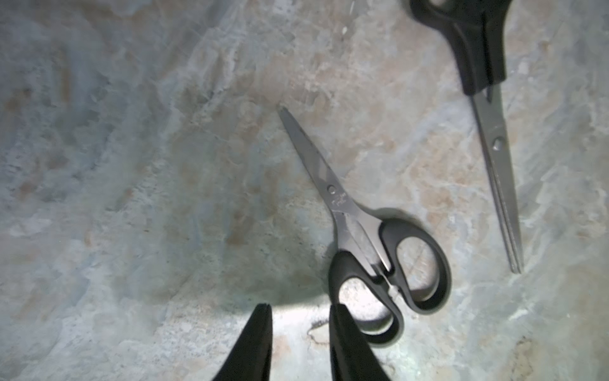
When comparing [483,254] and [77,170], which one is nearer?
[77,170]

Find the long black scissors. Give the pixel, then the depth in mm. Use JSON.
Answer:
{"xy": [494, 142], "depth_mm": 103}

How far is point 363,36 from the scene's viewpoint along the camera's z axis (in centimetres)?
9.3

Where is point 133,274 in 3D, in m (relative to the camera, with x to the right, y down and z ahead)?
(-0.079, 0.036, 0.101)

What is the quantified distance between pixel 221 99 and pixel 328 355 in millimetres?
131

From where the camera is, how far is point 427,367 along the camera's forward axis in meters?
0.120

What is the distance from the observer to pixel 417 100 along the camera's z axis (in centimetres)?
9.9

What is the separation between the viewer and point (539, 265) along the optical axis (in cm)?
11.7

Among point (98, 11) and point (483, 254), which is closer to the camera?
point (98, 11)

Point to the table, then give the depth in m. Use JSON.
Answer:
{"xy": [132, 165], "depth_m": 0.094}

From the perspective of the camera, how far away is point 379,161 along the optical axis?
0.102 meters

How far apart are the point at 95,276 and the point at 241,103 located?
10.1 cm

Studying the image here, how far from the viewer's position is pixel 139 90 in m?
0.090

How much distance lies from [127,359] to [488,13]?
0.223 metres

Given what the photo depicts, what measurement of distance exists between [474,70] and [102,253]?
0.185 meters

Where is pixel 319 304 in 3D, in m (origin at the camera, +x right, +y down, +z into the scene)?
(0.010, 0.053, 0.110)

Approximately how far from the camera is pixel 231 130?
0.312ft

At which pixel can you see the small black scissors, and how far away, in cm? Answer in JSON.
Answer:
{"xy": [362, 237], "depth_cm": 10.7}

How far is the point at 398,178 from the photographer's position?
0.339 feet
